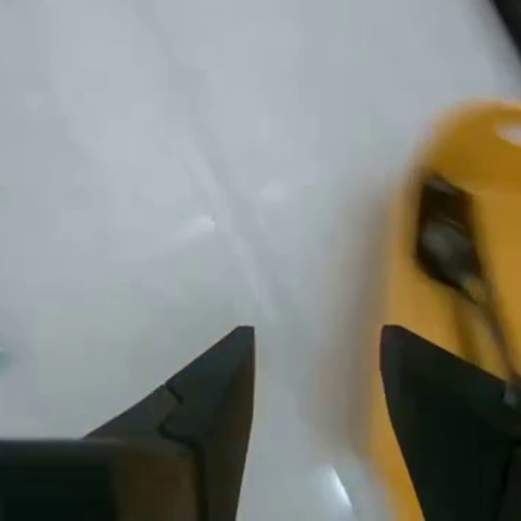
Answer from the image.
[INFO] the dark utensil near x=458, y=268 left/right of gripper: Right
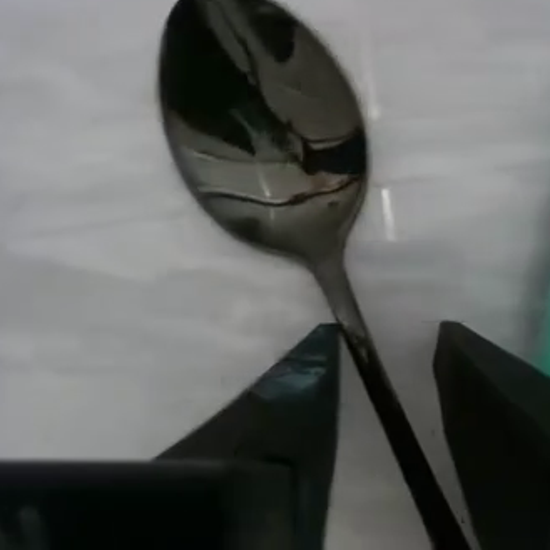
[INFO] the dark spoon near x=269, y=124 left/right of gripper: Left
